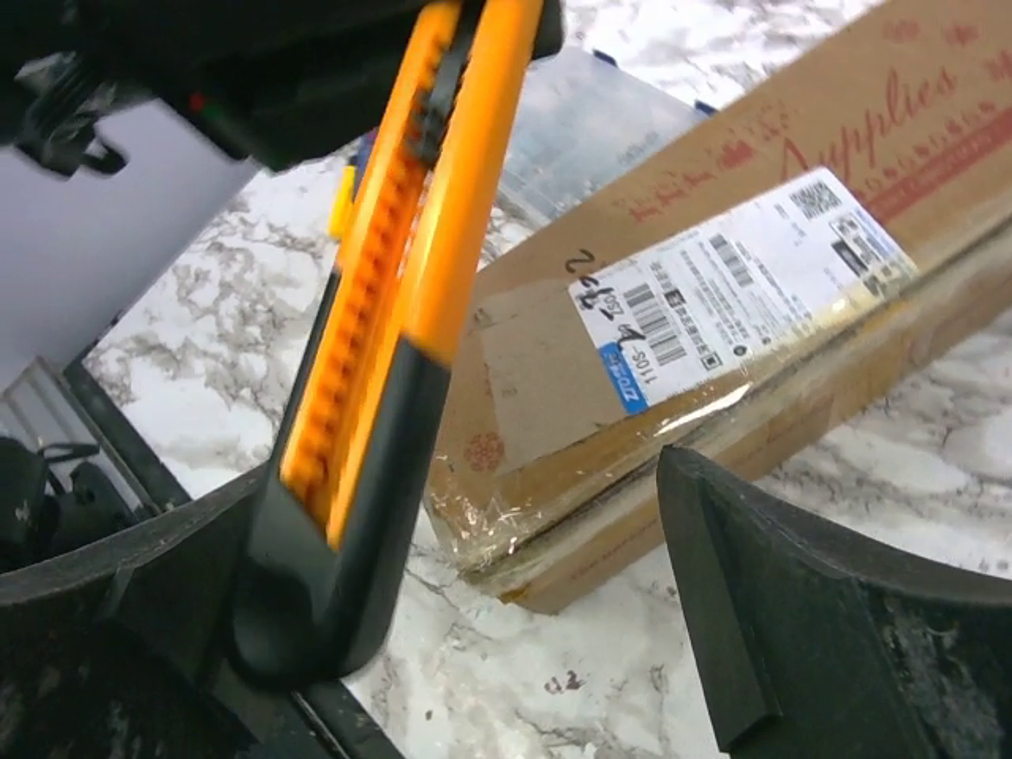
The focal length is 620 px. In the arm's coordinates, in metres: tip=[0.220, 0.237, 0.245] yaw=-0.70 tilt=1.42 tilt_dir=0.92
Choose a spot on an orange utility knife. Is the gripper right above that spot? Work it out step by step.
Orange utility knife: pixel (336, 509)
Spot straight below the gripper: (486, 465)
Offset right in the picture ≈ -0.002 m
Offset up in the picture ≈ -0.028 m
Picture right, in the arm's axes = (cos(yaw), sin(yaw)) = (cos(-0.70), sin(-0.70)) = (0.765, -0.644)
Picture up, in the arm's axes = (-sin(yaw), cos(yaw)) = (0.644, 0.765)
Move = offset right × picture right + offset up × picture up = -0.002 × (0.765, -0.644) + (-0.028) × (0.644, 0.765) = (-0.020, -0.020) m
Goal = tip + move = (0.220, 0.237) + (-0.020, -0.020) = (0.200, 0.217) m
Length of the move = √((-0.020)² + (-0.020)²) = 0.028 m
Lined up (within 0.02 m)? 0.028 ≥ 0.02, so no
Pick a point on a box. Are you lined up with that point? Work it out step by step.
Box: pixel (539, 502)
Spot straight below the gripper: (486, 465)
Offset right in the picture ≈ -0.019 m, ignoring height (the point only appears right of the landing spot because of the viewpoint)
Offset up in the picture ≈ 0.030 m, ignoring height (the point only appears below the landing spot because of the viewpoint)
Picture right, in the arm's axes = (cos(yaw), sin(yaw)) = (cos(-0.70), sin(-0.70)) = (0.765, -0.644)
Picture up, in the arm's axes = (-sin(yaw), cos(yaw)) = (0.644, 0.765)
Move = offset right × picture right + offset up × picture up = -0.019 × (0.765, -0.644) + 0.030 × (0.644, 0.765) = (0.005, 0.035) m
Goal = tip + move = (0.220, 0.237) + (0.005, 0.035) = (0.225, 0.272) m
Length of the move = √(0.005² + 0.035²) = 0.035 m
Lined up (within 0.02 m)? 0.035 ≥ 0.02, so no
